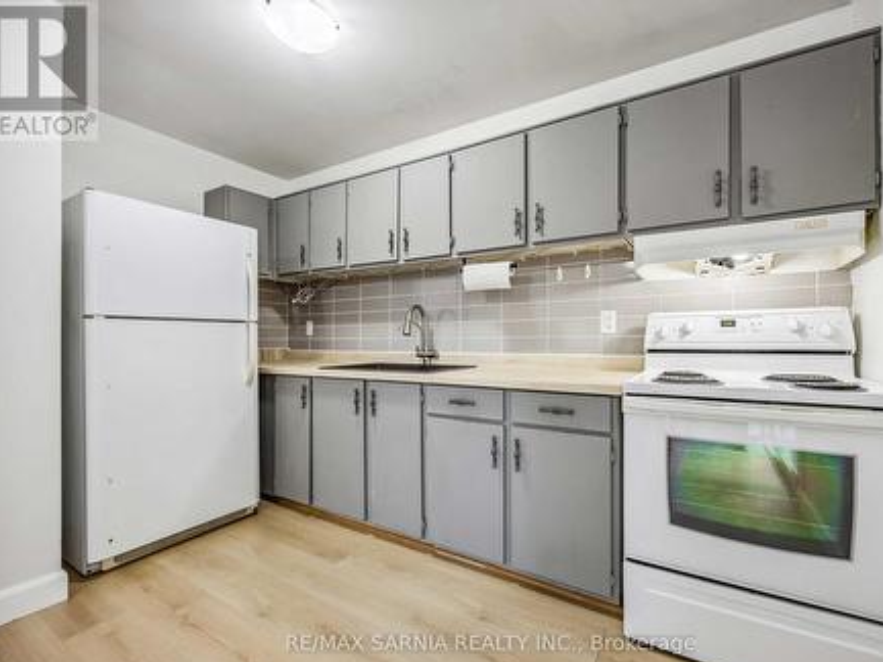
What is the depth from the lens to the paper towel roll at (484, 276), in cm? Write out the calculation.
Opposite edges: (461, 278), (513, 274)
Actual size across the line of sight: about 28.7 cm
Size in the image = sqrt((513 - 461)^2 + (278 - 274)^2) = 52 px
Focal length: about 410 px
Depth = focal length * actual size / size in the image = 410 * 28.7 / 52 = 226.3 cm
